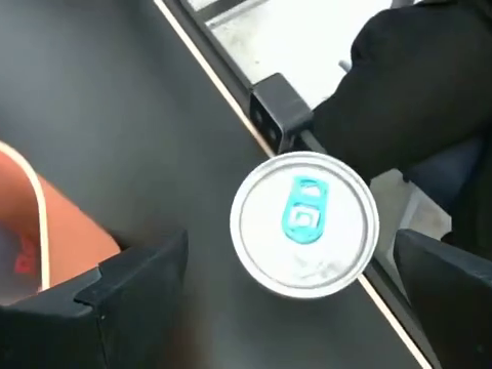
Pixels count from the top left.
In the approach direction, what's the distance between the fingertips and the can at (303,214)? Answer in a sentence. The approach depth from the fingertips to the can at (303,214) is about 0.7 centimeters.
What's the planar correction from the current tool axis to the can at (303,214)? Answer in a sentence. Pointing the fingers straight at the can at (303,214) calls for a shift of 0.4 centimeters to the right and 0.8 centimeters up.
